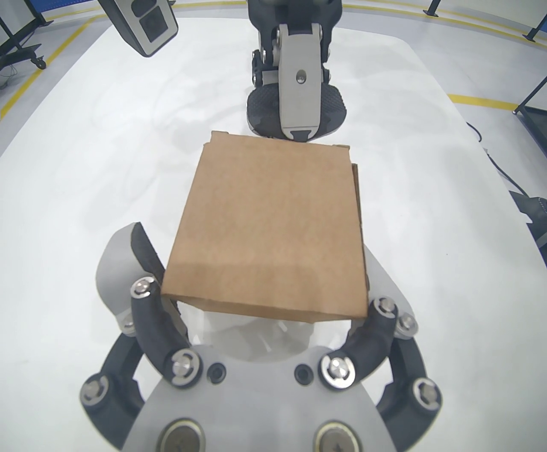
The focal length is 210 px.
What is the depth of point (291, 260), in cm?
8.4
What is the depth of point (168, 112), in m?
0.243
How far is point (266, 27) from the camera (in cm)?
9.8
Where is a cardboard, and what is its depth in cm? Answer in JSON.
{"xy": [268, 239], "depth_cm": 8.8}
